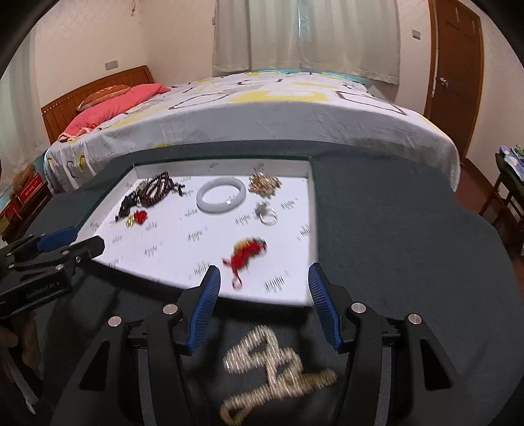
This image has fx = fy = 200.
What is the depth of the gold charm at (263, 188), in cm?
26.4
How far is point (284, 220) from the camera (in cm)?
22.9
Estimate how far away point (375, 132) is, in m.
0.37
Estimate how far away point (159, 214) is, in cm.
25.4
